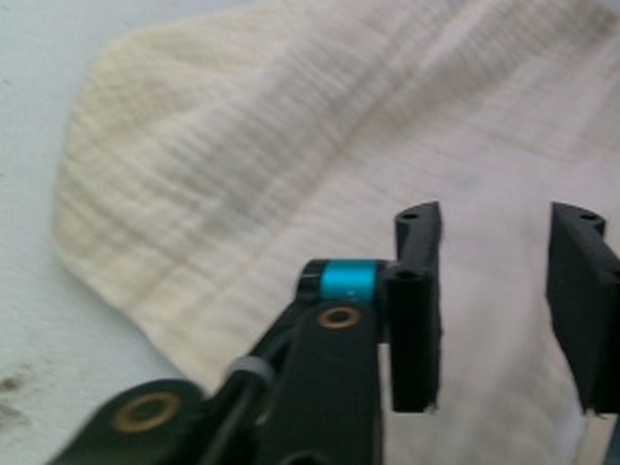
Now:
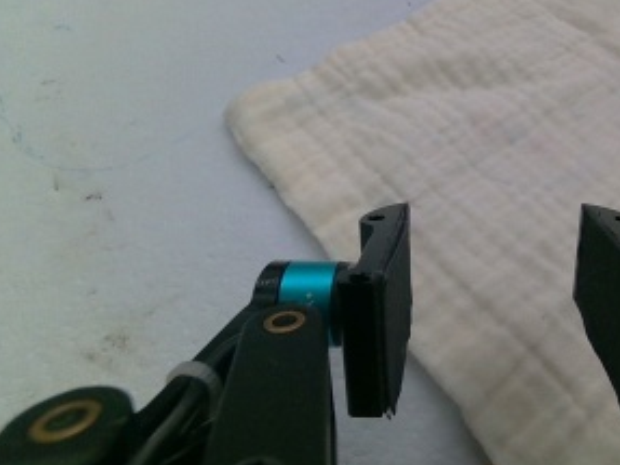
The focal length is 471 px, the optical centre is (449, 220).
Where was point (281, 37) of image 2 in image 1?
[12, 67]
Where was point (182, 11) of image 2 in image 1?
out of view
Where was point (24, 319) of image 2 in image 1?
out of view
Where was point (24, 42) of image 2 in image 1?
out of view
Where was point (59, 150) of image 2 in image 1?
out of view
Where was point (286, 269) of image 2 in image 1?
on the gripper
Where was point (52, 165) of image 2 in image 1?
out of view
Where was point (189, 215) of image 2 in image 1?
out of view
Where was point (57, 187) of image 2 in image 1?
out of view
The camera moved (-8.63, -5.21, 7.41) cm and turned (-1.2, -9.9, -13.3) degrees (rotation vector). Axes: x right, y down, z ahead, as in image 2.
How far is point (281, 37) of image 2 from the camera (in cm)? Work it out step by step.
Same point in image 1: (12, 67)
Lens distortion: small
Without the rotation = (12, 67) rotated by (1.2, 9.9, 13.3) degrees = (181, -2)
Disparity in x = 181 - 281 = -100 px
Pixels from centre = 181 - 449 = -268 px
Depth = (focal length * move right - pixels from centre * move ahead) / disparity = (471 * (-8.63) - (-268) * 7.41) / (-100) = (-4064.73 - (-1985.88)) / (-100) = -2078.85 / (-100) = 20.8 cm
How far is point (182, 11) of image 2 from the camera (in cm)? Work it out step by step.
Same point in image 1: out of view, so can't triangulate
Estimated depth ~ 20.8 cm
